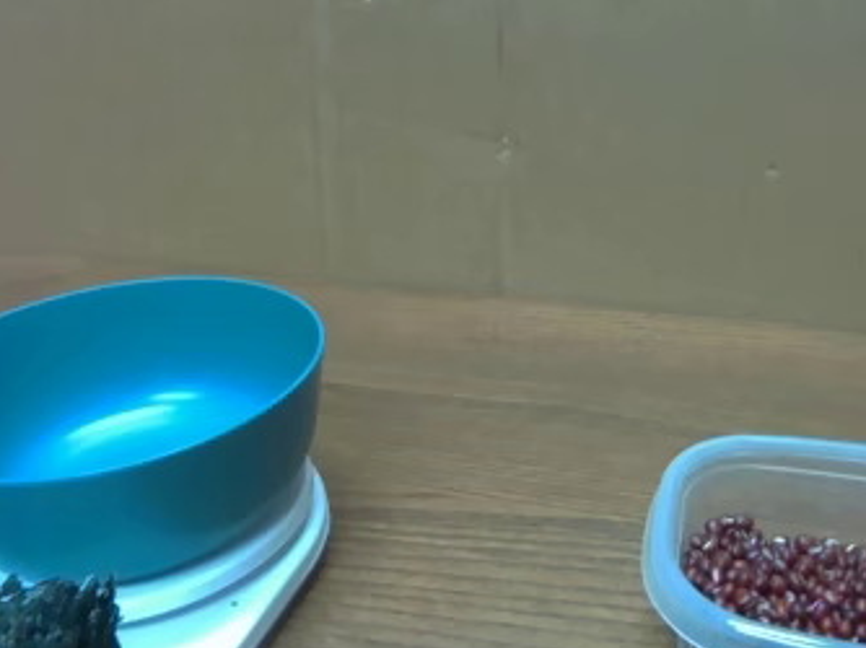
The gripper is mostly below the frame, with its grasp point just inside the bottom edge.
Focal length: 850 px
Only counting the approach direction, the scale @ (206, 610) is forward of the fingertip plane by 6.8 inches.
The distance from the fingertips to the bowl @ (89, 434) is 14.3 inches.
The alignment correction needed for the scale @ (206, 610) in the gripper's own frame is 4.9 inches left and 6.5 inches down.
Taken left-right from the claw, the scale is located 4.9 inches left.
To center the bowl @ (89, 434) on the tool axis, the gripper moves 8.2 inches left and 5.6 inches down.
